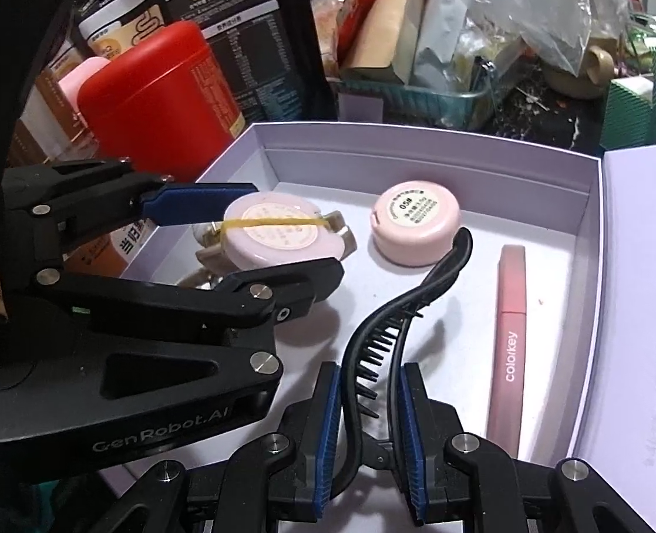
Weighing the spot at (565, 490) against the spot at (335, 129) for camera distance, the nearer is the spot at (565, 490).
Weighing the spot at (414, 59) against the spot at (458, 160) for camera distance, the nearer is the spot at (458, 160).
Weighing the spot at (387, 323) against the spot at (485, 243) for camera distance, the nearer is the spot at (387, 323).
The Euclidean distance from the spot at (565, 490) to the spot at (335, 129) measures 21 cm.
